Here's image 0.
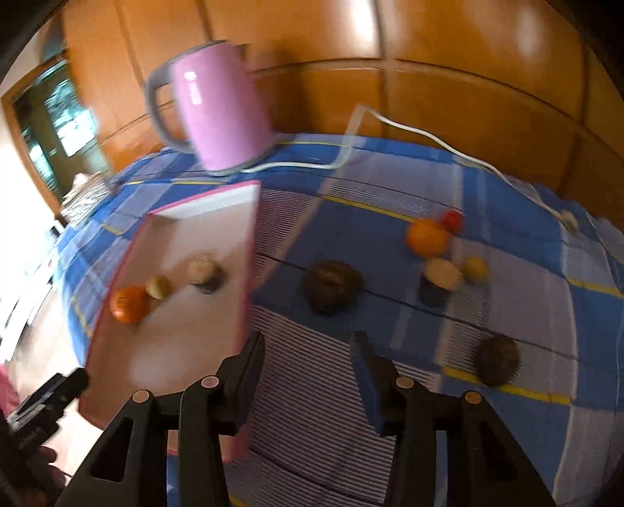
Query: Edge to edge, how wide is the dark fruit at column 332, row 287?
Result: My estimate is 4.6 centimetres.
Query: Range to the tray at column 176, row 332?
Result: I'd estimate 19.4 centimetres.
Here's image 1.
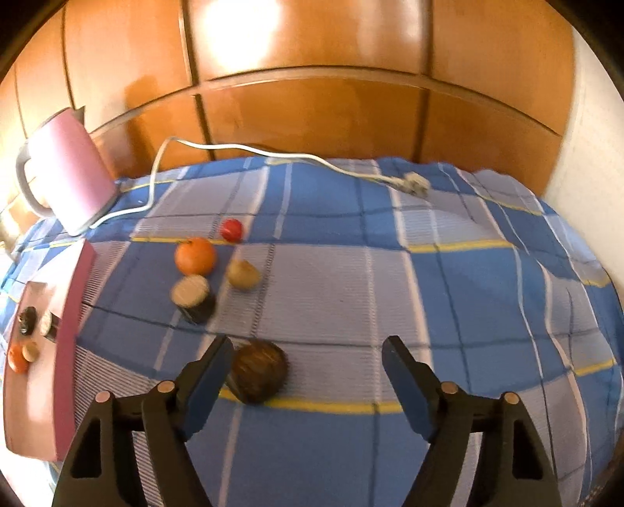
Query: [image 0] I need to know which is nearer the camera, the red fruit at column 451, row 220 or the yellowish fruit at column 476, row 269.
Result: The yellowish fruit is in front.
